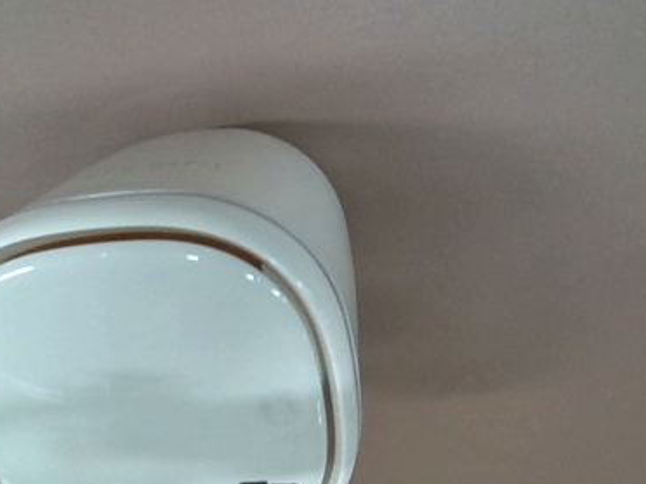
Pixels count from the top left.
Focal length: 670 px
1. Is point [362, 359] at a shallower depth than the trash can at [275, 205]? Answer yes or no.
no
2. Which of these is closer to the viewer: point [177, 394] or point [435, 87]? Reply in plain English.
Point [177, 394] is closer.
3. Report the depth value at point [481, 25]. In meters, please. Roughly is fine. Reply in plain English.
I'd say 0.29 metres.
4. Could you tell me how far apart point [435, 87] and point [79, 406] really are in meters? Roughly is fine. Reply in plain English.
Looks like 0.20 metres.
